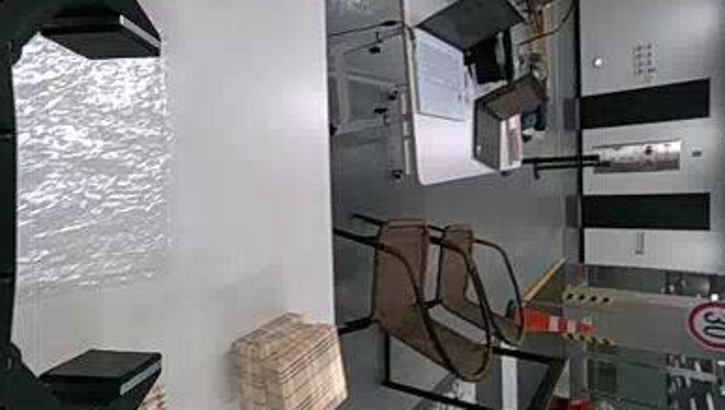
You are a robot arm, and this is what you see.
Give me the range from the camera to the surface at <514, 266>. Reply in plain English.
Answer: Maybe 15.7 feet.
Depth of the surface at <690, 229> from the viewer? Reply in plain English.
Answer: Maybe 25.5 feet.
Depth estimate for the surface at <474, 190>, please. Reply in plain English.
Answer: The camera is 12.1 feet from the surface at <474, 190>.
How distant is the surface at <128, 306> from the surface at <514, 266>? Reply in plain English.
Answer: Roughly 16.0 feet in a straight line.
